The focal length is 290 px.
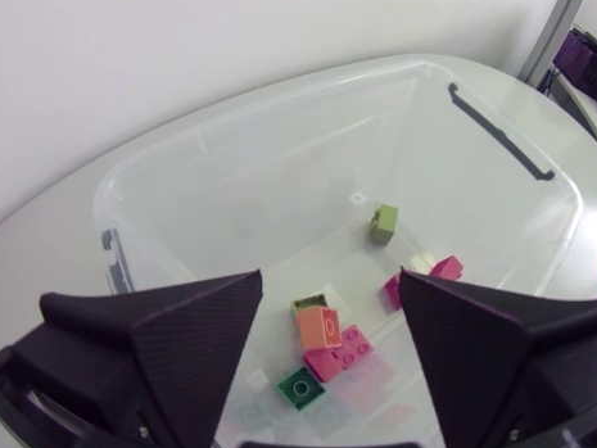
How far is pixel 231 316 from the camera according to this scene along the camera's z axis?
82 mm

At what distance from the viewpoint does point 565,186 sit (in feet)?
0.49

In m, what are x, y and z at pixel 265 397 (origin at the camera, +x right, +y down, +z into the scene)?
(-0.034, 0.161, 0.235)

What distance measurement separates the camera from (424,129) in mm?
246

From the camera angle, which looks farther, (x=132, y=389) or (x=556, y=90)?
(x=556, y=90)

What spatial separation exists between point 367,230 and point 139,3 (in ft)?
1.32

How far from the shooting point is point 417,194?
30.1cm

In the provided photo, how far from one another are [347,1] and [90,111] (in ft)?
1.50

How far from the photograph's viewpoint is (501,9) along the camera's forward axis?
60.4 cm

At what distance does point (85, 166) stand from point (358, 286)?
43.0cm

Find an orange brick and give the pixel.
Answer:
[320,329]

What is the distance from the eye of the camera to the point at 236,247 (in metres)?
0.24

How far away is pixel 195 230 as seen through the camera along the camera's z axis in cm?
19.8

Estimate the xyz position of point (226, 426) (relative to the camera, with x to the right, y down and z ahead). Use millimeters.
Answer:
(-71, 189, 217)

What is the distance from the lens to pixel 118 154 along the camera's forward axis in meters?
0.37

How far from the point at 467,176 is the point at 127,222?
0.890 feet

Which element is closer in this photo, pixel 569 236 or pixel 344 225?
pixel 569 236

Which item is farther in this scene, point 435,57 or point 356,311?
point 435,57
